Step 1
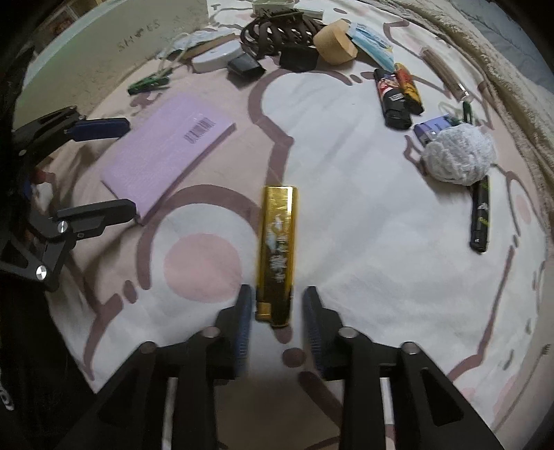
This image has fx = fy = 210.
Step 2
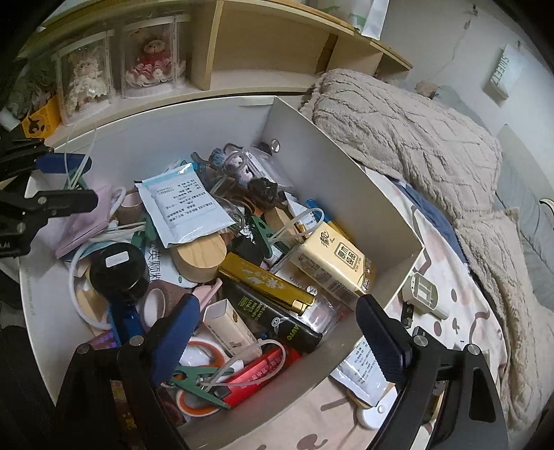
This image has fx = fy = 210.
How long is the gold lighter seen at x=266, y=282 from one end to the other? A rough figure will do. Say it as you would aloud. Seventy-seven millimetres.
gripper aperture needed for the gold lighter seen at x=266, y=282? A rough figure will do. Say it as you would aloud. Eighteen millimetres.
